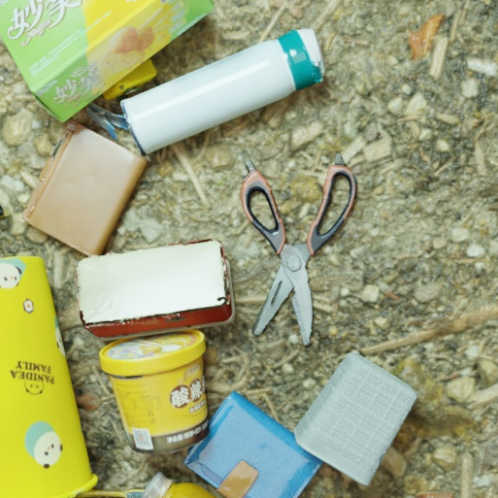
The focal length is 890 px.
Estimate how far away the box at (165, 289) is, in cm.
98.9
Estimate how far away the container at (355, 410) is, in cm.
97.7
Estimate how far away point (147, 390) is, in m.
0.94
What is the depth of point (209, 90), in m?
0.95
